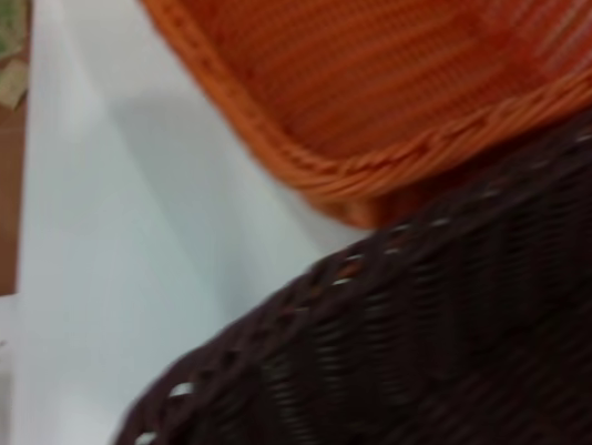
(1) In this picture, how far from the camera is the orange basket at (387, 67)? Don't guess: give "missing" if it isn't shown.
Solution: 0.360 m
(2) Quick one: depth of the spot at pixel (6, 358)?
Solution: 0.780 m
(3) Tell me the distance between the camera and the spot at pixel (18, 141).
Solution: 1.079 m
